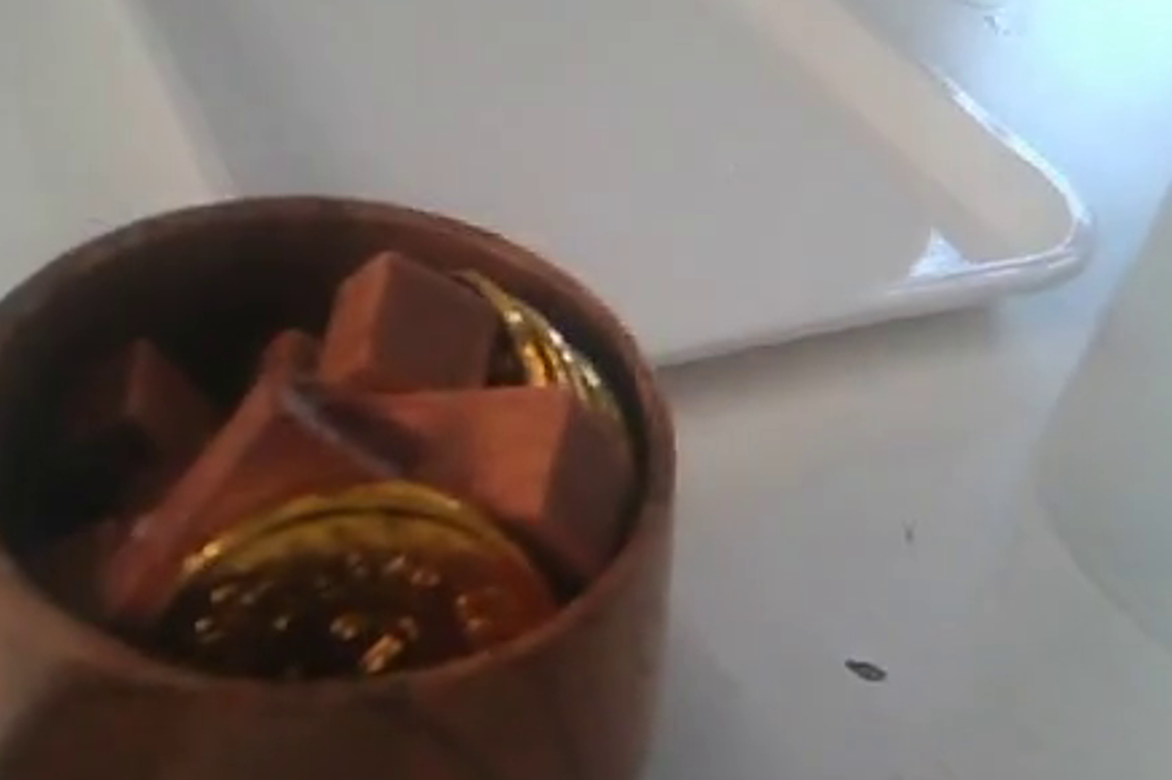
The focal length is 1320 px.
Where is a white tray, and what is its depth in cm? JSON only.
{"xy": [658, 108], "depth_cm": 32.7}
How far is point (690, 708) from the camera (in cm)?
19.6
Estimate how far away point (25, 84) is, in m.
0.301
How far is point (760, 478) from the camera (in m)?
0.235
